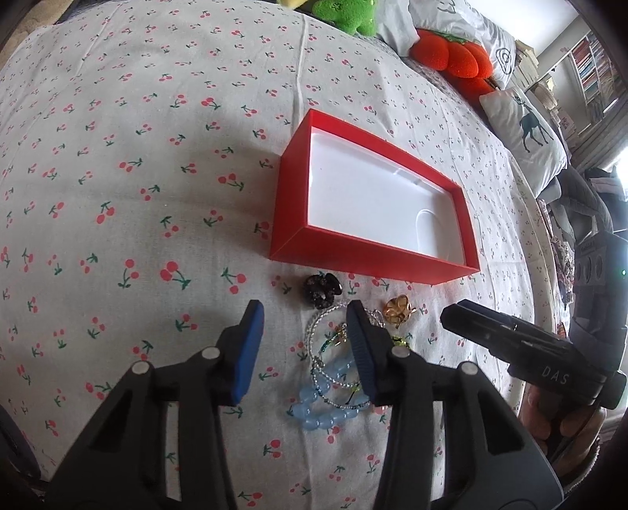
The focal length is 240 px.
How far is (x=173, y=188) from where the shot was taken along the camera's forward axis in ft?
0.457

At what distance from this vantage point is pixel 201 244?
0.447 feet

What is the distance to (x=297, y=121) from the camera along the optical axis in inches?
8.06

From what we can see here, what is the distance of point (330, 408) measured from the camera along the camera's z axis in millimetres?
135

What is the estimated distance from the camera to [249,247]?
15.1 cm

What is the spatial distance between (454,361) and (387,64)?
1.396 feet

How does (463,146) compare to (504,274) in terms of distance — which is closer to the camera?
(504,274)

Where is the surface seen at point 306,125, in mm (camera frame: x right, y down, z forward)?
(2, -79, 143)

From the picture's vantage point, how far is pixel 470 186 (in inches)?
13.30

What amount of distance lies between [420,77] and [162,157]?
485mm

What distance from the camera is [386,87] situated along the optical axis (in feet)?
0.922

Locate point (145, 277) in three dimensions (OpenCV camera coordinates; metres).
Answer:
(-0.090, 0.018, 0.115)

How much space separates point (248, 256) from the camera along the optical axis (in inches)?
5.87

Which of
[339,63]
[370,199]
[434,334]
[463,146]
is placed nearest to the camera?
[370,199]

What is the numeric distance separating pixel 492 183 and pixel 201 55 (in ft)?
1.884

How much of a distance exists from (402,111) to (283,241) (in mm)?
301

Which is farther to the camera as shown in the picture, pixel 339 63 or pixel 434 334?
pixel 339 63

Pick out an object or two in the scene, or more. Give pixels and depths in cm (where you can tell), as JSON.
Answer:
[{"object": "blue bead bracelet", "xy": [322, 407]}, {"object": "silver chain", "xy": [326, 326]}, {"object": "empty red box", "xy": [364, 251], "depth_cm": 13.7}, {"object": "gold ring", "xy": [398, 310]}, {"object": "deer pillow", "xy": [525, 133]}, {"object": "black clip", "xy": [322, 289], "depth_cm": 15.1}]
